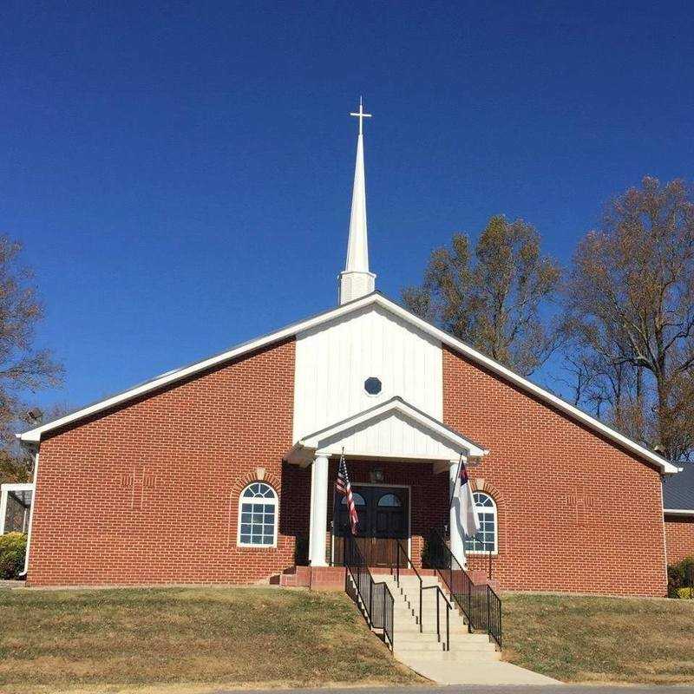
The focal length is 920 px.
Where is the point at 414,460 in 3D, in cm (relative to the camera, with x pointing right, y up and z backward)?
(170, -287, -2327)

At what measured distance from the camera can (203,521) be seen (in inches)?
894

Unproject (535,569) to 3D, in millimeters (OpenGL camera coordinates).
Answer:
(4972, -5863, -24188)

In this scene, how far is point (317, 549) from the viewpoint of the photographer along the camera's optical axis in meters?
21.4

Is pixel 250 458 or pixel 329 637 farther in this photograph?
pixel 250 458

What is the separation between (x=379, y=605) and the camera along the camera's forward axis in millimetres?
18422

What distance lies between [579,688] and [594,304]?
29.5m

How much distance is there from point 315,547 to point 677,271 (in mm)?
26471

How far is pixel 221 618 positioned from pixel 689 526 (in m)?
18.1

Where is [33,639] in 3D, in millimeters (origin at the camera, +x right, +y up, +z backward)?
(-5472, -5108, -16016)

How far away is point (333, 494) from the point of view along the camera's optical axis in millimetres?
23828

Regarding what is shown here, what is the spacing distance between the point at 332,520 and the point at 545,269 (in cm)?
2497

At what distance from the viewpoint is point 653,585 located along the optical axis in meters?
24.7

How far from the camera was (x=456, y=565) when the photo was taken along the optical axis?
22547mm

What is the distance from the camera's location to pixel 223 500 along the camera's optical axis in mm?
22984

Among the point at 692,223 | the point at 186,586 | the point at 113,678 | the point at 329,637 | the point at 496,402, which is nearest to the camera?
the point at 113,678

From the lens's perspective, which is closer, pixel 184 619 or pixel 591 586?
pixel 184 619

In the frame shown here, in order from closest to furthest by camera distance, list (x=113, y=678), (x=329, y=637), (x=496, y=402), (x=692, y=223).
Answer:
1. (x=113, y=678)
2. (x=329, y=637)
3. (x=496, y=402)
4. (x=692, y=223)

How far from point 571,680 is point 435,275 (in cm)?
3217

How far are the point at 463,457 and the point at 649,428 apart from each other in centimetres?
2337

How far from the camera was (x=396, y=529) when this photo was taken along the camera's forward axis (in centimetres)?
2411

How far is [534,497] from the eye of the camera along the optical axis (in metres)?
24.7

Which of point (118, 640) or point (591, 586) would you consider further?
point (591, 586)
